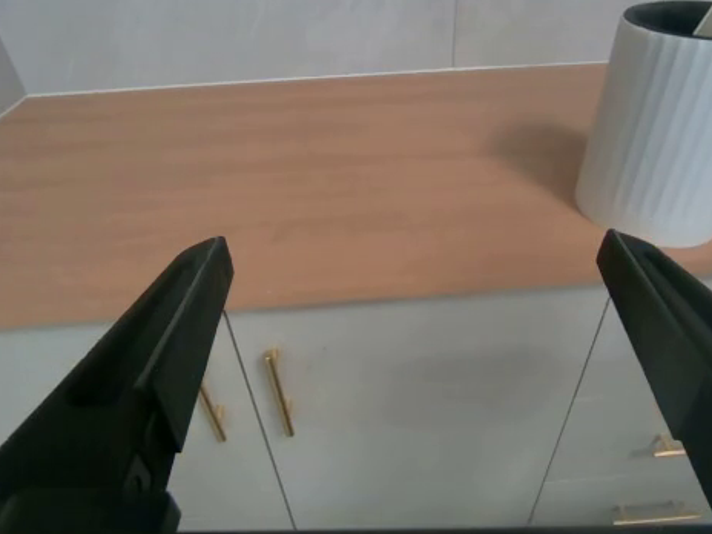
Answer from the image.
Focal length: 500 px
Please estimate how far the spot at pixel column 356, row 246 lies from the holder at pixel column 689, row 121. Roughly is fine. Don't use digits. Thirty-one centimetres
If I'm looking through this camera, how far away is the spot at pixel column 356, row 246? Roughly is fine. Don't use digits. Fifty-one centimetres
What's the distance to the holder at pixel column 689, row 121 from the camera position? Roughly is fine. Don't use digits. Thirty-nine centimetres
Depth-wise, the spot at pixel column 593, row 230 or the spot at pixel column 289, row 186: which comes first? The spot at pixel column 593, row 230
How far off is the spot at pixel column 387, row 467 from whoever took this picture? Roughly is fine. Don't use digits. Sixty-nine centimetres
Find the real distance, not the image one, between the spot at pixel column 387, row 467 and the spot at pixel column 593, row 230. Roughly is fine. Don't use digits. Forty-two centimetres
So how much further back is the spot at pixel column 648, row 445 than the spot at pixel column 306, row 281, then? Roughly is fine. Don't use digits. Twenty-five centimetres
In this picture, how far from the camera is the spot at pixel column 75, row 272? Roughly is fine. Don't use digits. Fifty centimetres
